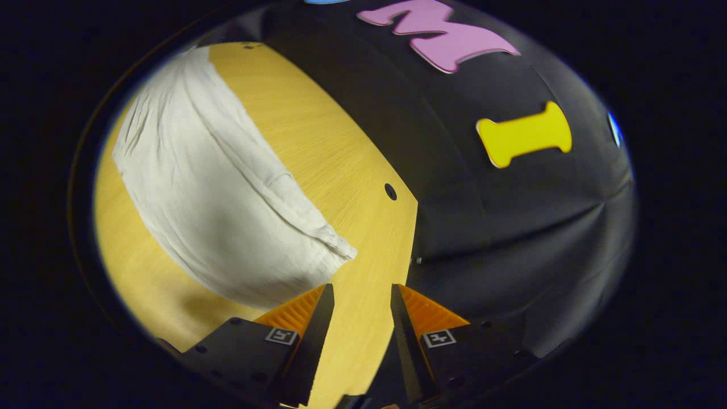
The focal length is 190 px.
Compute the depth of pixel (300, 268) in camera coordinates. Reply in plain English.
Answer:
About 8.2in.
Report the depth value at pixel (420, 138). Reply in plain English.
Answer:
That's 18.6in.
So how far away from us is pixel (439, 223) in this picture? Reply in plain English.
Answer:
I'd say 26.7in.
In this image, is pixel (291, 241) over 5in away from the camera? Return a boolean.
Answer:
True
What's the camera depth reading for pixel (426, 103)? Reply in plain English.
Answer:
I'd say 15.0in.
